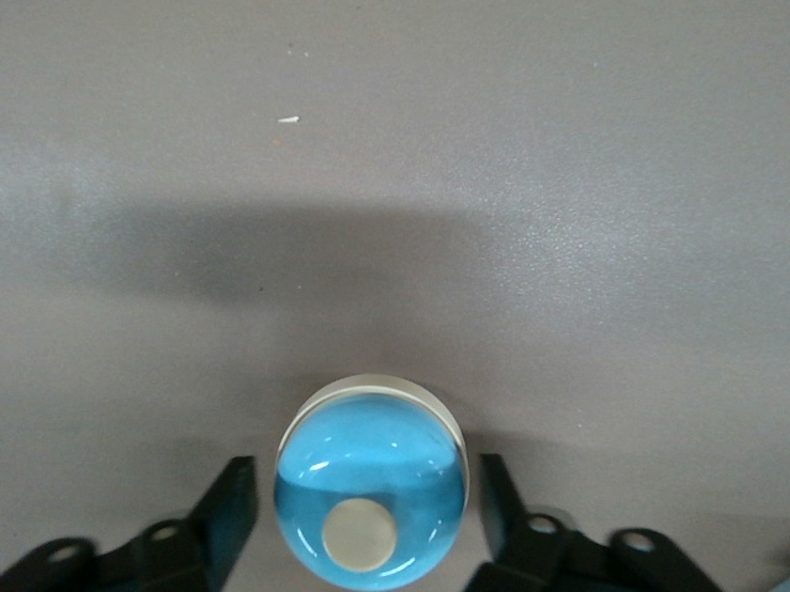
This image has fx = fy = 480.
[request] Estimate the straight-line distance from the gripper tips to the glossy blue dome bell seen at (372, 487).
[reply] The gap is 1.6 inches.
